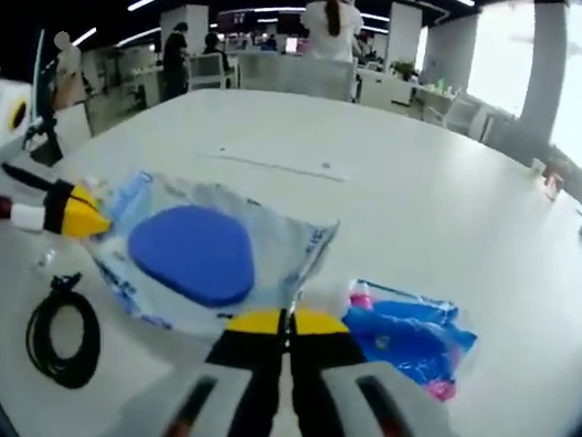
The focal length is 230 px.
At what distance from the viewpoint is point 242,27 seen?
2459 mm

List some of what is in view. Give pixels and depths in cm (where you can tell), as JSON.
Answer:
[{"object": "pouch", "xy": [201, 255], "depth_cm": 15.6}, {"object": "coiled black cable", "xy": [62, 336]}]

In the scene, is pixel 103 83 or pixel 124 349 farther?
pixel 103 83

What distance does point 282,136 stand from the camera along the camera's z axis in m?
0.485

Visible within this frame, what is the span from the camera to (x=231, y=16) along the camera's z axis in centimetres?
233.3

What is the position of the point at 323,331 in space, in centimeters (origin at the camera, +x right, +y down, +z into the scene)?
(1.4, 4.8, 9.0)

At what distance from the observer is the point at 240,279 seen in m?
0.142

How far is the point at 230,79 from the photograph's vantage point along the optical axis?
2510 millimetres

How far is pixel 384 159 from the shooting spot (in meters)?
0.437

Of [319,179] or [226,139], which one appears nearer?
[319,179]

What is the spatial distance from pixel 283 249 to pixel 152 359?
0.488 ft

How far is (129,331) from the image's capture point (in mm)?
156

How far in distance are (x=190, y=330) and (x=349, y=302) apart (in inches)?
5.57

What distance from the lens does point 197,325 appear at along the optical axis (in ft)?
0.406

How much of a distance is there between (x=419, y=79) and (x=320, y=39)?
73.51 inches

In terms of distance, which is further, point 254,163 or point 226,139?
point 226,139

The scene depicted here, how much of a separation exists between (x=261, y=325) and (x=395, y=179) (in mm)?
368

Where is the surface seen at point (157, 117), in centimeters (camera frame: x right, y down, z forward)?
(-42.5, -31.7, 59.8)
